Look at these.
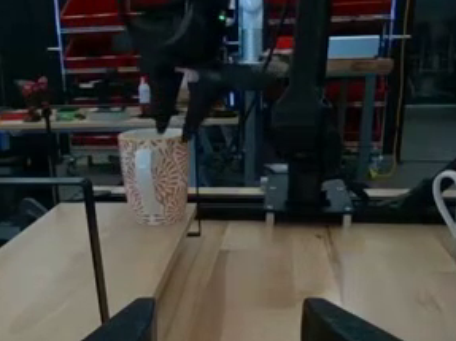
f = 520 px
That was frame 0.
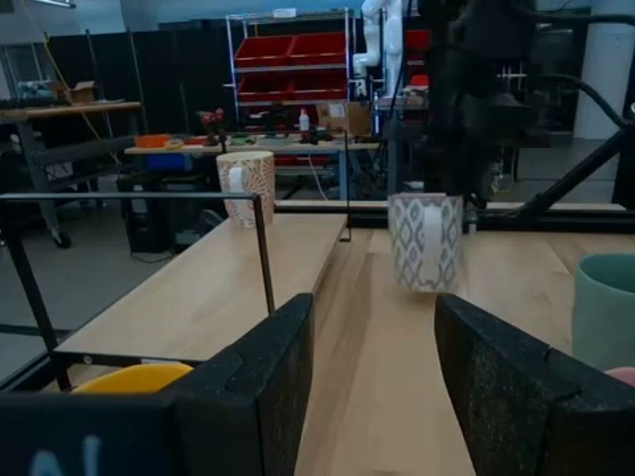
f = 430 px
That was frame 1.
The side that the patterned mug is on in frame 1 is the right.
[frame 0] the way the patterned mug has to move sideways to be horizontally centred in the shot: right.
